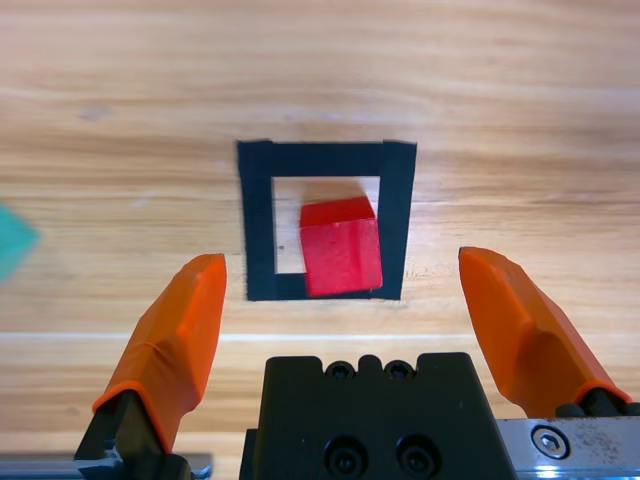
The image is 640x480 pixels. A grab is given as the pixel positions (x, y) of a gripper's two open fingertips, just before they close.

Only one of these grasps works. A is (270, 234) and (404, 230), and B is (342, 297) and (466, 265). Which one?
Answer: A

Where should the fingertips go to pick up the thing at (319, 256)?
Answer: [[286, 245], [391, 230]]

